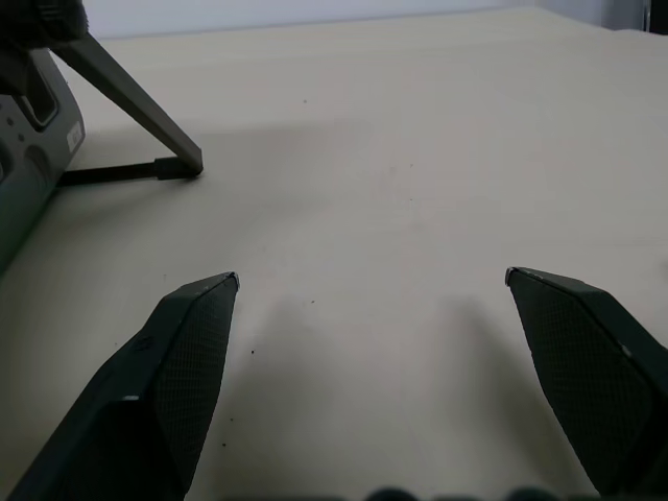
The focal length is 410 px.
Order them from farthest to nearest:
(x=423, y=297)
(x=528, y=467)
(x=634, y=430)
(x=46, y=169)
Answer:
(x=46, y=169)
(x=423, y=297)
(x=528, y=467)
(x=634, y=430)

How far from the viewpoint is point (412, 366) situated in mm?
109

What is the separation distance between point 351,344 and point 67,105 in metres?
0.184

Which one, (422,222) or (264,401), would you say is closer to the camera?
(264,401)

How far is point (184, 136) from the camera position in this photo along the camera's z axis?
0.177 metres

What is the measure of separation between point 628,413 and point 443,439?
0.041 meters

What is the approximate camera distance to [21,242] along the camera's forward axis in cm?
16.2

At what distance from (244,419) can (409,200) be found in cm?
10.8

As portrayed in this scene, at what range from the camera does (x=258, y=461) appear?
0.091 m

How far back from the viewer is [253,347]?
11.8 centimetres

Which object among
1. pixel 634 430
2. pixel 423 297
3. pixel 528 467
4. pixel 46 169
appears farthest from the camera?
pixel 46 169

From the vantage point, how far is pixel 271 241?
15.4 cm

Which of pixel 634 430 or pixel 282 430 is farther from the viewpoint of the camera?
pixel 282 430

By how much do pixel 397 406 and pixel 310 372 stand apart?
0.96 inches

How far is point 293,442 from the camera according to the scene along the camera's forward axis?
96 mm

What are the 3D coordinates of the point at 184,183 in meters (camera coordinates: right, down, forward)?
(-0.068, -0.031, 0.193)

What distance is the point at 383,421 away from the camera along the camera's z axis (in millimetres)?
100

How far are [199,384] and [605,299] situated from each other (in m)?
0.076

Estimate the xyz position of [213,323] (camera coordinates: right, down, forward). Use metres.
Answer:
(-0.024, 0.015, 0.084)

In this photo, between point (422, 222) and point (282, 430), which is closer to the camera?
point (282, 430)

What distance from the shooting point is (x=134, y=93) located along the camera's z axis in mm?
143

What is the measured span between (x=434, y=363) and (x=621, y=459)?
4.7 cm

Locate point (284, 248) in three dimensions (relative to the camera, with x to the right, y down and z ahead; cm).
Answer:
(-1.6, 0.0, 15.1)
